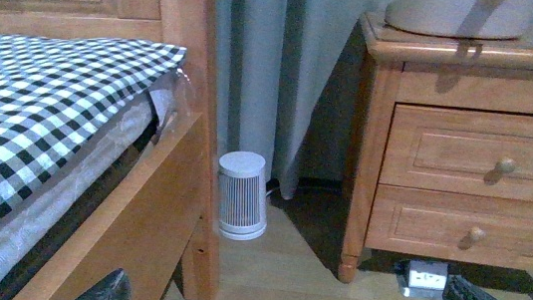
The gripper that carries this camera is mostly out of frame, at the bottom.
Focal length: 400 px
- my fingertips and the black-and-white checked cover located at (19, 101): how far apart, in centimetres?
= 28.4
